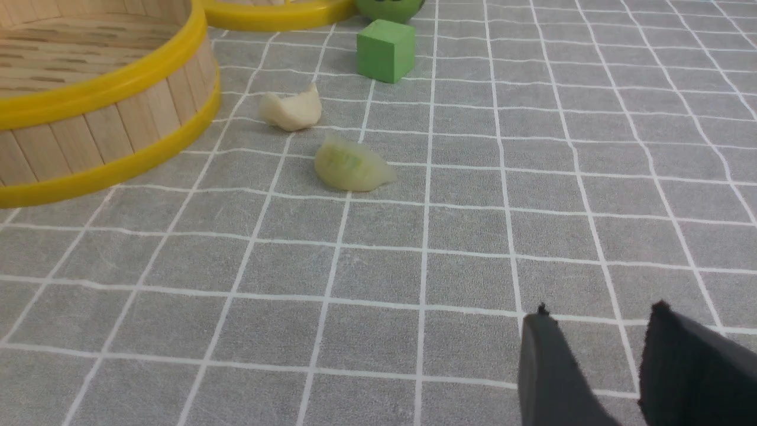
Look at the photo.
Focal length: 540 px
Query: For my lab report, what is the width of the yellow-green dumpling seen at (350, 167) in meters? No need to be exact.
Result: 0.03 m
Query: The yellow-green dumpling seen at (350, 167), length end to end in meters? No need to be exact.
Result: 0.05 m
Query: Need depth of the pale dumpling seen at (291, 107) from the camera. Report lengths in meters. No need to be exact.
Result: 0.37 m
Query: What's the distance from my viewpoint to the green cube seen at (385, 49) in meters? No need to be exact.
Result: 0.43 m
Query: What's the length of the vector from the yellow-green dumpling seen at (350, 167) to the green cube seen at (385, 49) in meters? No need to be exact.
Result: 0.14 m
